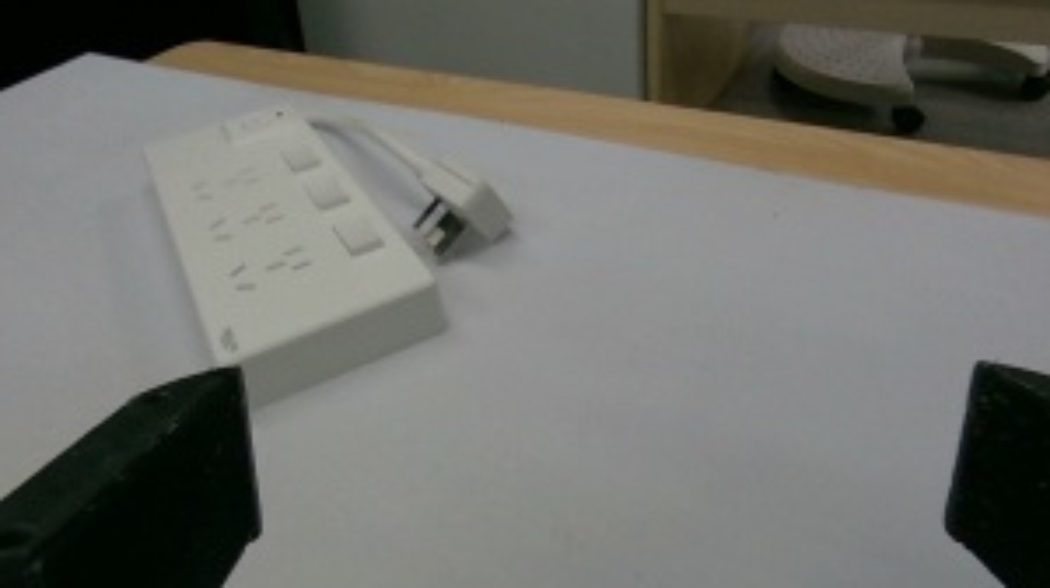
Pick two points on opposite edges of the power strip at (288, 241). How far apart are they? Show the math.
True size ≈ 8.2 cm
Edges: (191, 281), (376, 206)
Apparent size = √((376 - 191)² + (281 - 206)²) = 200 px
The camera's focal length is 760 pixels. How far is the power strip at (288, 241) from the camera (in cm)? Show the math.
Depth = focal length × true size / apparent size = 760 × 8.2 / 200 = 31.2 cm
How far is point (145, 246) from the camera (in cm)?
38.1
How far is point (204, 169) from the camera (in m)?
0.383
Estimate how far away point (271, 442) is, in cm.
26.8
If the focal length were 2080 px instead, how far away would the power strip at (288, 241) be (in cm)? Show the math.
Depth = focal length × true size / apparent size = 2080 × 8.2 / 200 = 85.3 cm
